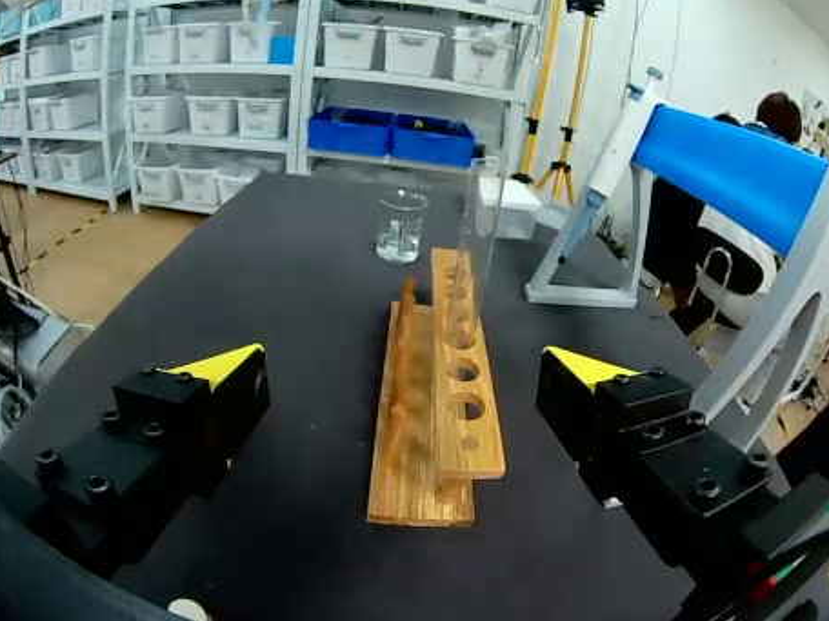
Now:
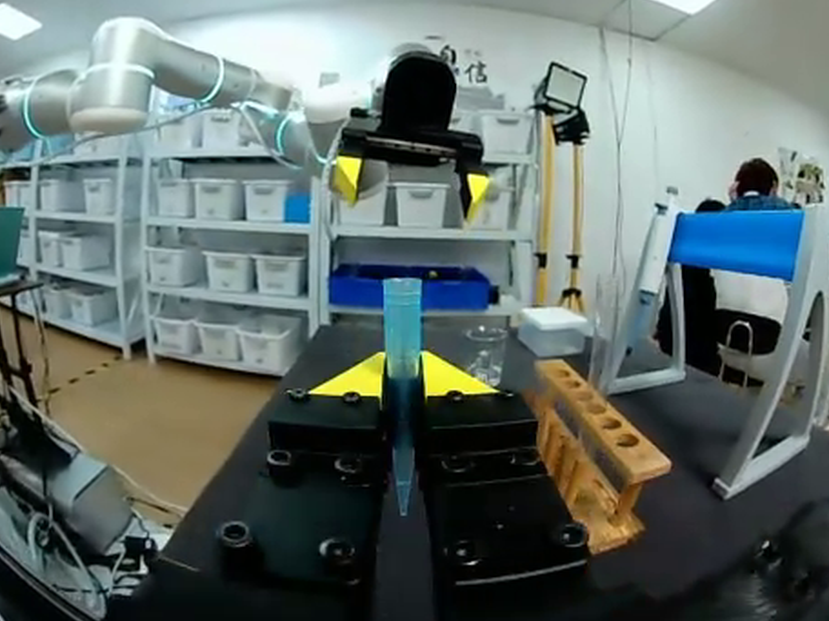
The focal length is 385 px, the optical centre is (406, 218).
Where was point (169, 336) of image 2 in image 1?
[152, 185]
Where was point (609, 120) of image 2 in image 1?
[631, 2]
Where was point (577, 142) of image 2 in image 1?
[589, 13]
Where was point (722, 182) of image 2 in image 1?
[745, 105]
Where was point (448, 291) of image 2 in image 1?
[429, 143]
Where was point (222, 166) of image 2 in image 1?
[211, 9]
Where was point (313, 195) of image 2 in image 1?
[298, 35]
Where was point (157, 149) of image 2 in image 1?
out of view
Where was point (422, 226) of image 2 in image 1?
[411, 73]
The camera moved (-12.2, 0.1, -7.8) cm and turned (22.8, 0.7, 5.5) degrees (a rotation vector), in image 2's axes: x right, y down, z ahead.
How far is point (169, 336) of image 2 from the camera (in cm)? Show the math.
In image 1: (152, 185)
Lens distortion: too large to triangulate
Depth ≈ 197.2 cm
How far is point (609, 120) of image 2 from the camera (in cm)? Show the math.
In image 1: (631, 2)
Lens distortion: too large to triangulate
Depth ≈ 255.4 cm
